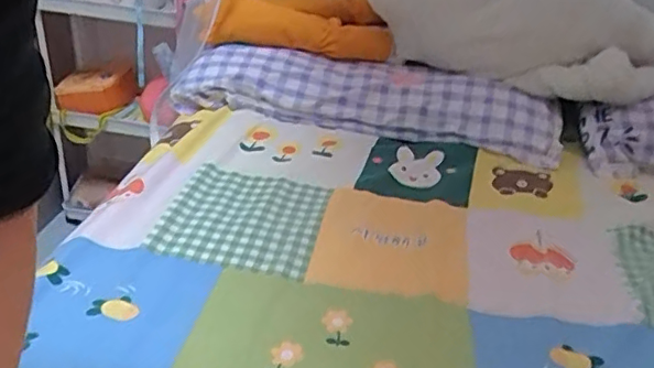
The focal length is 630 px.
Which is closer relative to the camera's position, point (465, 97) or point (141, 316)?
point (141, 316)

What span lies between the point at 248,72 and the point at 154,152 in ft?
0.68

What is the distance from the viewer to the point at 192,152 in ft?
3.02

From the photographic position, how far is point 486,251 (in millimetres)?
849

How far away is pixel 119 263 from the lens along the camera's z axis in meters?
0.72

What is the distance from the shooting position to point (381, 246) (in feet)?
2.64

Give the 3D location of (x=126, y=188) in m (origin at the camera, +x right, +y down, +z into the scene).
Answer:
(-0.269, 0.007, 0.846)

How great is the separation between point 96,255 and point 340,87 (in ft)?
1.58

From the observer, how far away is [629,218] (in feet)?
3.44

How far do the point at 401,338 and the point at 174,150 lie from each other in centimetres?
46.5

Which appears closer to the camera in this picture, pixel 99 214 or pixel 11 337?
pixel 11 337

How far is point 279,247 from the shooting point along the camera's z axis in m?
0.78

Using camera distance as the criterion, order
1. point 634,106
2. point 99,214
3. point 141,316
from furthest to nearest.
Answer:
point 634,106, point 99,214, point 141,316

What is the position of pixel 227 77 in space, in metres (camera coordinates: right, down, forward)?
(-0.163, -0.174, 1.032)

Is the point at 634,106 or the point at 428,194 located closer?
the point at 428,194

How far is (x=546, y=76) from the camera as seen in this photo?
969 millimetres

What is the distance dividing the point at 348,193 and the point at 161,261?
0.903 feet

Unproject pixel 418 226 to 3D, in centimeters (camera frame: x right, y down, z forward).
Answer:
(11.8, 5.4, 81.1)

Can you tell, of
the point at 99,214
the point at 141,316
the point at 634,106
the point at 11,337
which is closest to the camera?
the point at 11,337

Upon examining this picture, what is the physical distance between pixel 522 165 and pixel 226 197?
44.1 cm

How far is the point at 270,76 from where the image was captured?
1042 millimetres

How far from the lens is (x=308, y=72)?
41.34 inches

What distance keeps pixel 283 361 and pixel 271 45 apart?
61.1cm
